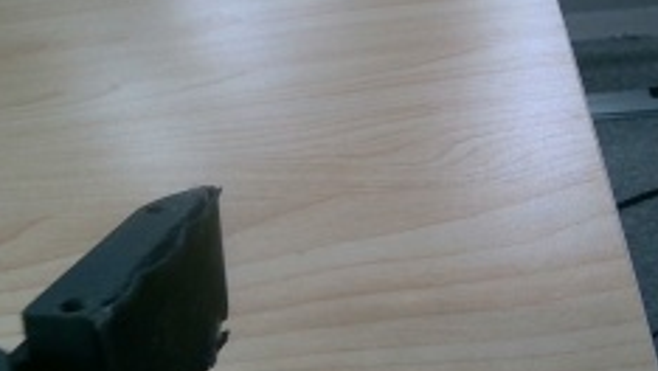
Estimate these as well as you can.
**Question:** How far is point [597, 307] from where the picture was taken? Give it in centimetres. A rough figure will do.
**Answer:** Point [597, 307] sits about 15 centimetres away.

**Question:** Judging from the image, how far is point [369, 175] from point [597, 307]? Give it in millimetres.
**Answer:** I get 94 millimetres.

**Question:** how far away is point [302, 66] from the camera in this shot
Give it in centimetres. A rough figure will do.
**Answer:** It's roughly 30 centimetres from the lens.

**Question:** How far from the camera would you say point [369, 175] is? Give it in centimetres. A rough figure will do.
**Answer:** 22 centimetres from the camera.

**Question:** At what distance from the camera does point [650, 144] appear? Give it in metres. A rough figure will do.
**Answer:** About 1.18 metres from the camera.

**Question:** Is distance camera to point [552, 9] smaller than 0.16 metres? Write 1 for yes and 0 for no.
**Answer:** 0

